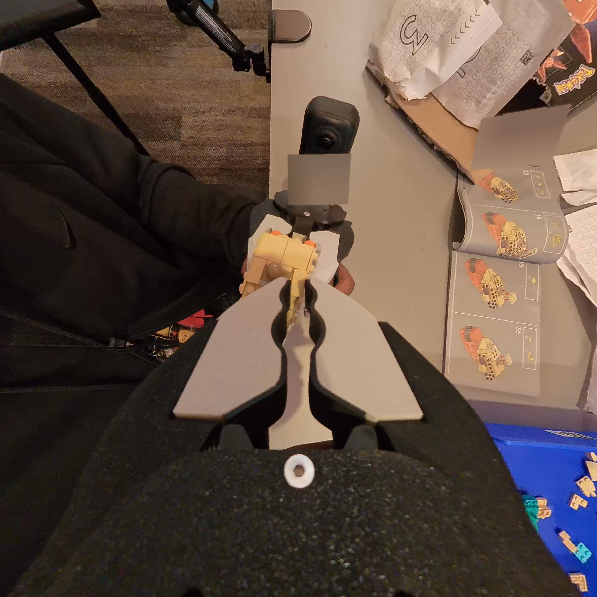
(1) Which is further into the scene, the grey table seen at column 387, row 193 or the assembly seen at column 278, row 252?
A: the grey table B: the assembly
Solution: A: the grey table
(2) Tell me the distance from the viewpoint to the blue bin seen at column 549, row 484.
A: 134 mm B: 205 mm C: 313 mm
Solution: C: 313 mm
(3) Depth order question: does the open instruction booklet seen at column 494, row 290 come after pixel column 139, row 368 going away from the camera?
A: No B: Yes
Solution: B: Yes
